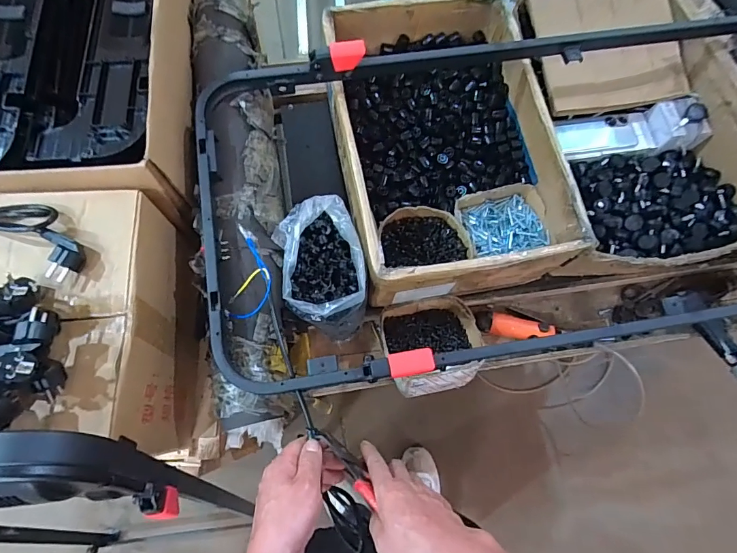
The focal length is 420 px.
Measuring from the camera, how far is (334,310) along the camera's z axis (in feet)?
1.973

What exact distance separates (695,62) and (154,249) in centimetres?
103.3

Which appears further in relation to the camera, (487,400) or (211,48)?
(487,400)

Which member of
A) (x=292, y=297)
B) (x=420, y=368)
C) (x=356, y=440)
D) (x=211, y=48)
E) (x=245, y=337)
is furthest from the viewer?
(x=356, y=440)

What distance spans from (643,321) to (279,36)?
1849 millimetres

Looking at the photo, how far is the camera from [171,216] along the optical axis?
61.5cm

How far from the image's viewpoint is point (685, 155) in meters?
0.866

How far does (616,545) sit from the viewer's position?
1.308 meters

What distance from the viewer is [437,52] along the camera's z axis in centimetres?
71.3

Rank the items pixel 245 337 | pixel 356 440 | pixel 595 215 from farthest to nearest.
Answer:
pixel 356 440
pixel 595 215
pixel 245 337

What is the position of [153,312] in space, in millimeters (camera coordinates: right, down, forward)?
(-288, 48, 548)

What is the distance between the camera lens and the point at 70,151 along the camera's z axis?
58.0 centimetres

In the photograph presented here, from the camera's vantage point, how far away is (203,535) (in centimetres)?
122.1

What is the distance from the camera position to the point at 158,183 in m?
0.558

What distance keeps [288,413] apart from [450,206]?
0.458 metres

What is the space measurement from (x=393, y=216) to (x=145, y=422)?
1.644 ft

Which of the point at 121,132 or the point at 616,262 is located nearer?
the point at 121,132

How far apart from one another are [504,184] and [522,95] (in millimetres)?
166

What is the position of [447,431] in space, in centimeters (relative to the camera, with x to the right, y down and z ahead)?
(24.6, 48.8, 134.0)

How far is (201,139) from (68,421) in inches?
15.84

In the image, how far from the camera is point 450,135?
82.4 cm

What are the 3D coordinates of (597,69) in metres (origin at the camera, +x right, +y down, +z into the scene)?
(0.443, -0.401, 0.830)

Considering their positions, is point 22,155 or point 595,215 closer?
point 22,155
